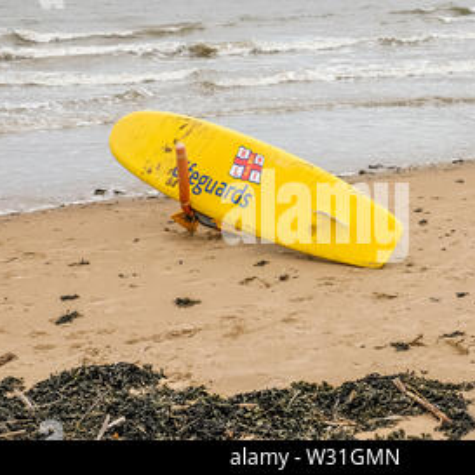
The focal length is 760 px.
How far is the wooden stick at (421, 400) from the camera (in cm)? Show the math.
Opposite edges: (393, 378), (449, 423)
Actual size ≈ 32.7 cm
Apparent size = √((449 - 393)² + (423 - 378)²) = 72 px
Distance = focal length × actual size / apparent size = 760 × 32.7 / 72 = 345.2 cm
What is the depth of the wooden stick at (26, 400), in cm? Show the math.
Opposite edges: (15, 389), (34, 411)
Actual size ≈ 13.8 cm
Apparent size = √((34 - 15)² + (411 - 389)²) = 29 px
Distance = focal length × actual size / apparent size = 760 × 13.8 / 29 = 361.7 cm
